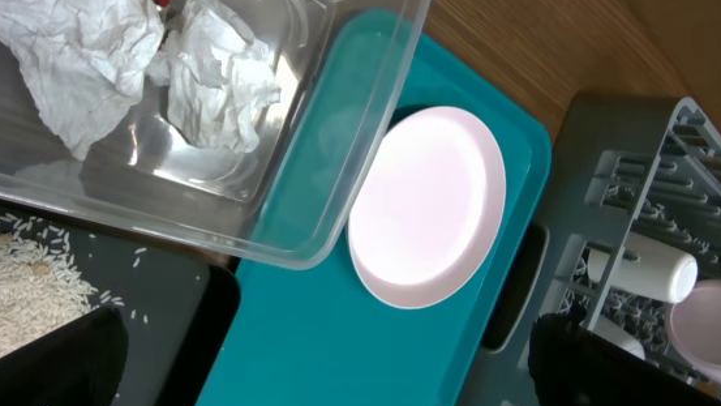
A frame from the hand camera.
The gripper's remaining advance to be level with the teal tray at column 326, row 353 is 20.1 cm.
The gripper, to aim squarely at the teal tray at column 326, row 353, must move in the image down.
